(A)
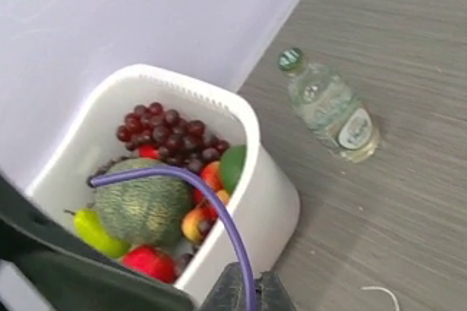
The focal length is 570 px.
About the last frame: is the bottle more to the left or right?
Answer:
Right.
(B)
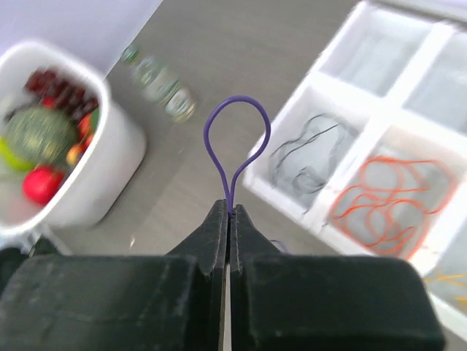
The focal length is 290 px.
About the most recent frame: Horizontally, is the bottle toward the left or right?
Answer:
Left.
